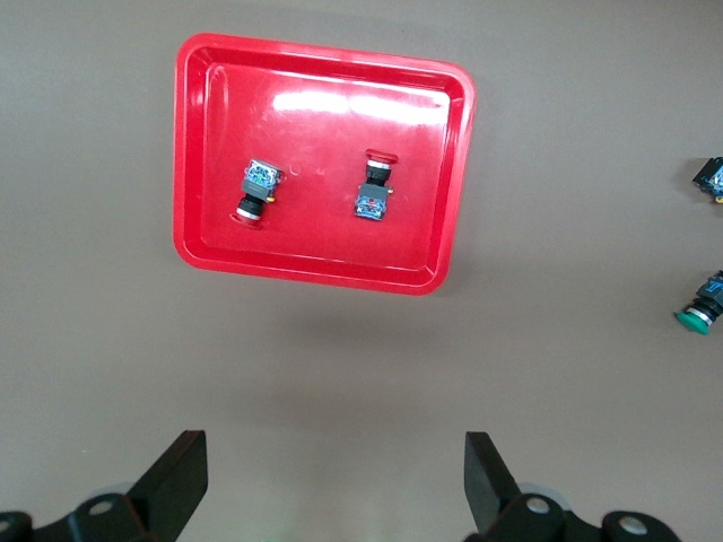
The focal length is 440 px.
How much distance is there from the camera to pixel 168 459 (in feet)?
0.418

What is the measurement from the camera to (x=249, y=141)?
1.715ft

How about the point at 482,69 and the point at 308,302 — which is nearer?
the point at 482,69

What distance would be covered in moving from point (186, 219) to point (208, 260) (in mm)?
54

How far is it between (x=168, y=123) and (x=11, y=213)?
24.0cm

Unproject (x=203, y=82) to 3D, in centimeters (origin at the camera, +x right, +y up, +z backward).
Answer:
(-18.6, 22.3, -50.3)

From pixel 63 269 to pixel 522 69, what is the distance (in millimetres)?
620

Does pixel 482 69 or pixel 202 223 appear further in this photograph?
pixel 202 223

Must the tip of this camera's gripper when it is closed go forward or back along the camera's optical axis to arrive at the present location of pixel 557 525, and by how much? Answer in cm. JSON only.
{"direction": "back", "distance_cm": 6.7}

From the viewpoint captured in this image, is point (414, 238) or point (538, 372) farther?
point (538, 372)

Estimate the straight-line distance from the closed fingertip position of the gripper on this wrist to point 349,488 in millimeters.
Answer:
532

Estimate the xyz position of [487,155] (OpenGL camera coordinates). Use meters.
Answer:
(0.146, 0.143, -0.519)

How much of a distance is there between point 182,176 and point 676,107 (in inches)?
22.70

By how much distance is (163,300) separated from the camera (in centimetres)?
57.4

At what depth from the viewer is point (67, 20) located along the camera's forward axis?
1.628 ft

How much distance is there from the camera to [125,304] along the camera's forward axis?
0.576 metres

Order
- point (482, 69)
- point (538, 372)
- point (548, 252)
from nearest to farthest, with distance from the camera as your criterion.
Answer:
1. point (482, 69)
2. point (548, 252)
3. point (538, 372)

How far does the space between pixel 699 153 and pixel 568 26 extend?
0.216m

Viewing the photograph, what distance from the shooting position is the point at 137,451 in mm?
630

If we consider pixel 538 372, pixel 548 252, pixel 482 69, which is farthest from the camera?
pixel 538 372

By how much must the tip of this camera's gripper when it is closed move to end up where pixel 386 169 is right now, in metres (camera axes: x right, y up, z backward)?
(0.035, 0.182, -0.330)

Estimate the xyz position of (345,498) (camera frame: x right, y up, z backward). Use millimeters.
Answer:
(-29, -327, -640)

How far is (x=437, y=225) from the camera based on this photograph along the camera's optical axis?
0.526 meters

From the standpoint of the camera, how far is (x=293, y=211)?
0.542 metres

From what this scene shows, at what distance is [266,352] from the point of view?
23.12 inches

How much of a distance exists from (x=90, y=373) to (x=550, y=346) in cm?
62.6

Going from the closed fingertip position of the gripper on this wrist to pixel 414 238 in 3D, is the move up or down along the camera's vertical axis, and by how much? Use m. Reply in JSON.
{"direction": "up", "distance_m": 0.108}
